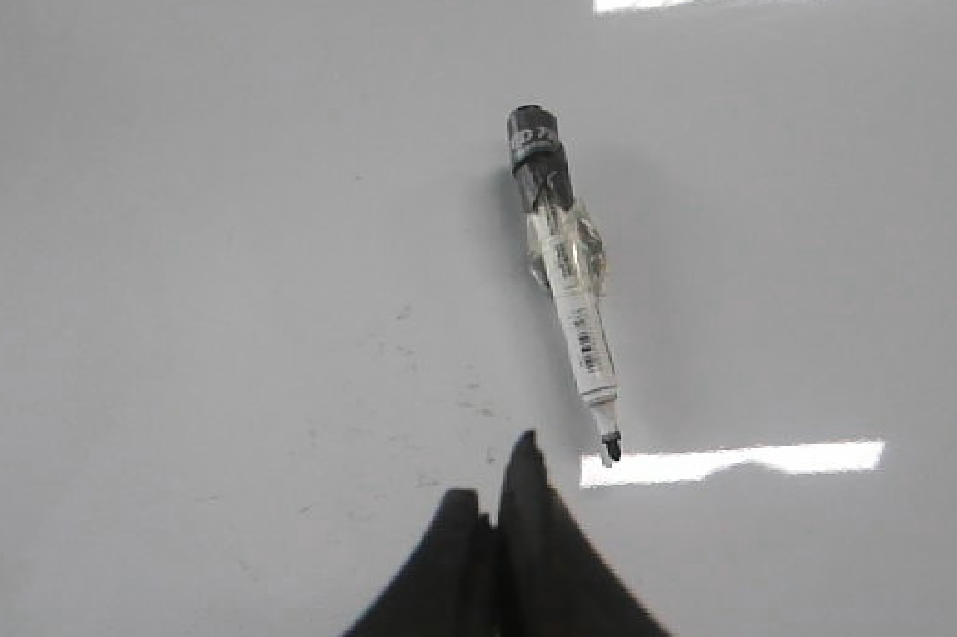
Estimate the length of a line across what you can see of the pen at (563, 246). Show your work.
Actual size ≈ 11.8 cm
Opposite edges: (517, 108), (617, 406)
Apparent size = √((617 − 517)² + (406 − 108)²) = 314 px
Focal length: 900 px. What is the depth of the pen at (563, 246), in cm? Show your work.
Depth = focal length × actual size / apparent size = 900 × 11.8 / 314 = 33.8 cm
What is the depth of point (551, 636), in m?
0.084
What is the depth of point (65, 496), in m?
0.344
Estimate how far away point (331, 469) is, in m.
0.345
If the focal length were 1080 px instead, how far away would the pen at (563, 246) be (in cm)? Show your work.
Depth = focal length × actual size / apparent size = 1080 × 11.8 / 314 = 40.6 cm
